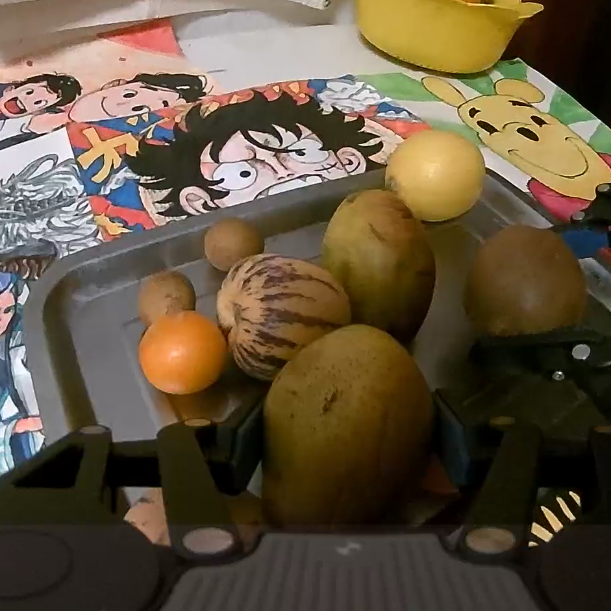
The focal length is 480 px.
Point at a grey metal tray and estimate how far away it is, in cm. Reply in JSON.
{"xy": [85, 300], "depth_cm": 20.7}
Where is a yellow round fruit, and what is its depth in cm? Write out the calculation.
Pixel: (436, 173)
Edge pixels: (406, 138), (470, 208)
Size in pixels = sqrt((470 - 406)**2 + (208 - 138)**2) = 95 px
True size ~ 5.6 cm
Distance = focal length * true size / size in pixels = 480 * 5.6 / 95 = 28.3 cm
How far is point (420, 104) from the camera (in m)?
0.413
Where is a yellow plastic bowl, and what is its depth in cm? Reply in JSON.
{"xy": [432, 29], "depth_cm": 41.2}
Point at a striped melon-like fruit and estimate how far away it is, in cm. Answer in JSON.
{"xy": [280, 315], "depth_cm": 16.9}
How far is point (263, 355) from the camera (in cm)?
16.9
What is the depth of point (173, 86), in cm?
36.5
